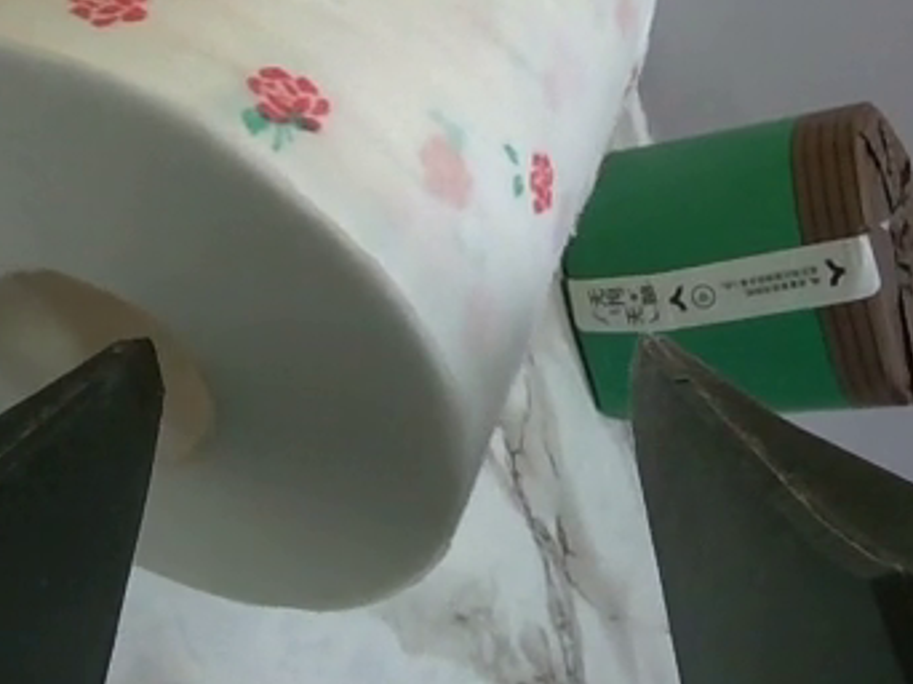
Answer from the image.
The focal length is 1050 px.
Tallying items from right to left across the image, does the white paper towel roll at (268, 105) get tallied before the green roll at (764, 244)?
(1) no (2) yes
1
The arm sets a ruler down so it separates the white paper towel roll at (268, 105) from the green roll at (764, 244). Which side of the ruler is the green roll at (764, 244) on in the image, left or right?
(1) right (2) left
1
